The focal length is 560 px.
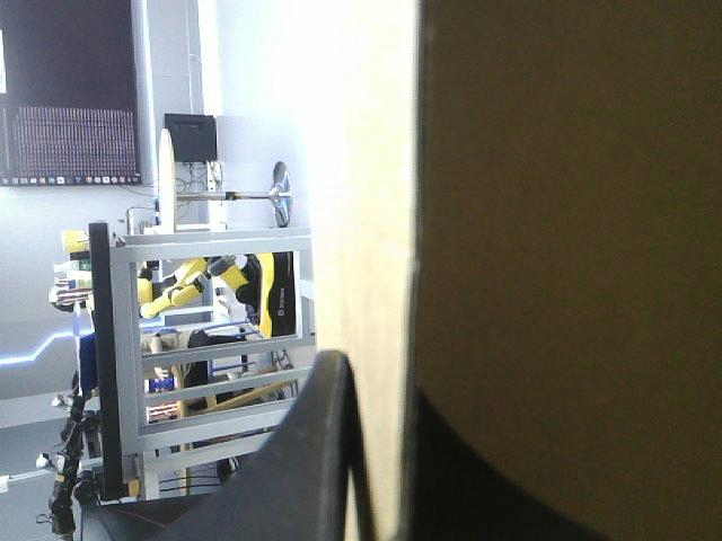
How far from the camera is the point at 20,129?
417.6cm

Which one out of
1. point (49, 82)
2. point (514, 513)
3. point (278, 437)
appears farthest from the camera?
point (49, 82)

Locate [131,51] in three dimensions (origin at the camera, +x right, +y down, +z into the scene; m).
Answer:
(-1.782, -1.520, 4.459)

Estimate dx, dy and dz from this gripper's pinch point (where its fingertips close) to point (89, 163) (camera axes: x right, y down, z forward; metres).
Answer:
(-2.091, -0.650, 4.287)

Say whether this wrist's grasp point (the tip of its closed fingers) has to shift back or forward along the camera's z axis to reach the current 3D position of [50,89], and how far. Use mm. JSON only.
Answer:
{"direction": "forward", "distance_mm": 4110}

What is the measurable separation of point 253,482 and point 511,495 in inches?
1.24

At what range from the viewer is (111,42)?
14.420 ft

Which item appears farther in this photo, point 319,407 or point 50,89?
point 50,89

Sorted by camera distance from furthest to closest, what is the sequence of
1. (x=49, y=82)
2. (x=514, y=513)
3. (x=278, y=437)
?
(x=49, y=82), (x=278, y=437), (x=514, y=513)

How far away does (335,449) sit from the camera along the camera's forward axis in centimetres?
7.9

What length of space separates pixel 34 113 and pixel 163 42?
1.11 metres

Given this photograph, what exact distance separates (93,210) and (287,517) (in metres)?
4.88

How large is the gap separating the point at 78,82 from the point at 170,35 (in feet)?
2.65

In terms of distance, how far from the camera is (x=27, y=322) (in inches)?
168.78

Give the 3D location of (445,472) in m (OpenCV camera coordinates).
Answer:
(0.011, 0.030, 0.072)

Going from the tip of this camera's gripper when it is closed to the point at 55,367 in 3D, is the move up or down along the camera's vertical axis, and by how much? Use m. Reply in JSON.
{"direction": "down", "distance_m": 0.932}

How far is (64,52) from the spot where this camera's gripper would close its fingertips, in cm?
491.7

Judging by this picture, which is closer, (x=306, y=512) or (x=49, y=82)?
(x=306, y=512)

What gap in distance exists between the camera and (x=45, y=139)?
4.26 metres

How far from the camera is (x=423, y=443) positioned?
0.08 m

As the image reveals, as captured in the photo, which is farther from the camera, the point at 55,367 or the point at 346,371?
the point at 55,367

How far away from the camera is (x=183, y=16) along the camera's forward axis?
451.0 cm

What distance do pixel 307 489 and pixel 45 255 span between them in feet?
16.05

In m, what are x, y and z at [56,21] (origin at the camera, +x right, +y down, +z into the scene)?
(-2.249, -1.662, 4.234)

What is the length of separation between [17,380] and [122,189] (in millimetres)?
1627

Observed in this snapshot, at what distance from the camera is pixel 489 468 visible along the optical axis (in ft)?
0.24

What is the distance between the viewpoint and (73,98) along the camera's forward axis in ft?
14.13
